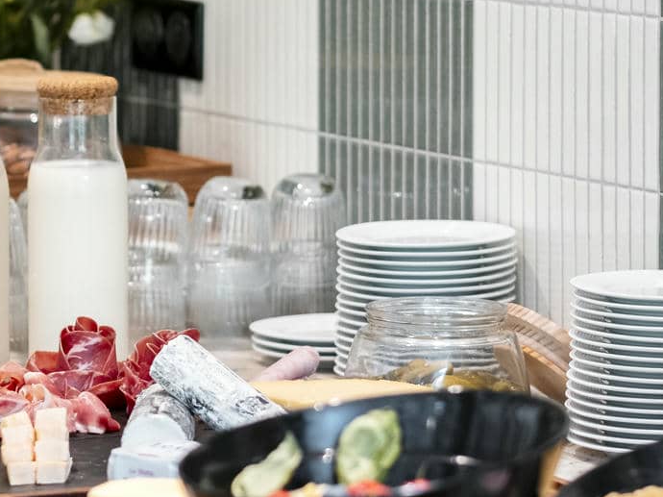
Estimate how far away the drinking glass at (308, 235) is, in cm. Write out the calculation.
Endpoints: (308, 173), (308, 313)
True size ≈ 13.6 cm
Size in the image = 313 − 173 = 140 px
Focal length ≈ 4020 px
Depth = focal length × true size / size in the image = 4020 × 13.6 / 140 = 390.5 cm
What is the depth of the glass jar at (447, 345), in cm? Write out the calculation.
Endpoints: (348, 354), (524, 361)
True size ≈ 14.0 cm
Size in the image = √((524 − 348)² + (361 − 354)²) = 176 px
Depth = focal length × true size / size in the image = 4020 × 14.0 / 176 = 319.8 cm
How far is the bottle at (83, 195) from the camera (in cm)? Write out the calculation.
Endpoints: (57, 71), (55, 348)
True size ≈ 24.0 cm
Size in the image = √((57 − 55)² + (348 − 71)²) = 277 px
Depth = focal length × true size / size in the image = 4020 × 24.0 / 277 = 348.3 cm
